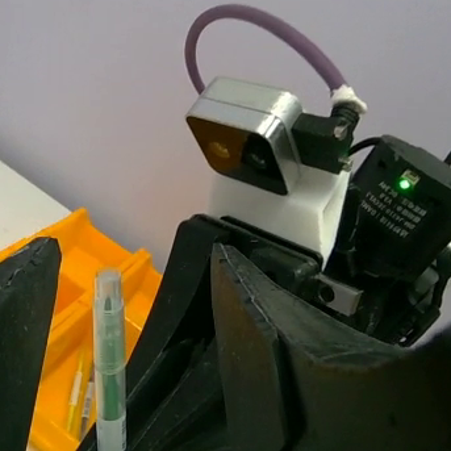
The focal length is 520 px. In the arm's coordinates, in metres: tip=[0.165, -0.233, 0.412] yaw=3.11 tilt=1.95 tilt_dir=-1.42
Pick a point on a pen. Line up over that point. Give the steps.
Pen: at (109, 325)
Spot straight below the gripper: (115, 284)
Offset right in the image ≈ 0.002 m
Offset up in the image ≈ -0.008 m
Image right, in the arm's axes = (cos(yaw), sin(yaw)) = (cos(3.11), sin(3.11)) = (-1.000, 0.032)
Image up, in the arm's axes = (-sin(yaw), cos(yaw)) = (-0.032, -1.000)
Move = offset right · image right + offset up · image up = 0.002 · (-1.000, 0.032) + (-0.008) · (-0.032, -1.000) = (-0.002, 0.008) m
Target = tip + move = (0.165, -0.233) + (-0.002, 0.008) = (0.163, -0.225) m
Length of the move = √((-0.002)² + 0.008²) = 0.008 m
Already lined up (within 0.02 m)? 0.008 < 0.02, so yes
